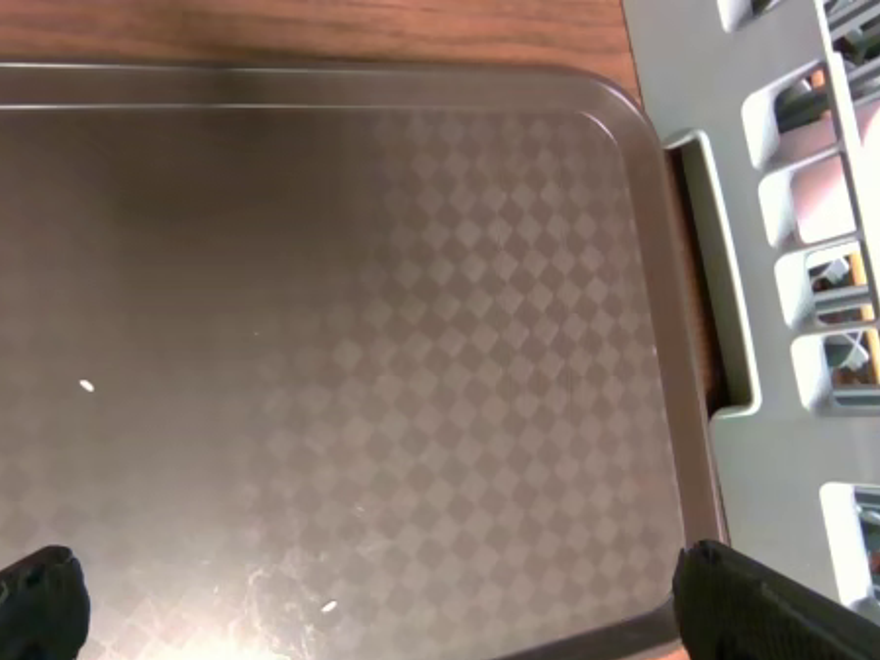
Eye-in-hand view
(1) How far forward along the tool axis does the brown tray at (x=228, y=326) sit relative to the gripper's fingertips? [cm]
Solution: 18.4 cm
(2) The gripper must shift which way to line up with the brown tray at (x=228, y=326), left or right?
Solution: left
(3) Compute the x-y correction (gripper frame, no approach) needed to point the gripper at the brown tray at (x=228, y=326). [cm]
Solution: left 6.4 cm, then down 4.0 cm
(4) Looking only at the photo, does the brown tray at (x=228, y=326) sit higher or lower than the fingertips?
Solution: higher
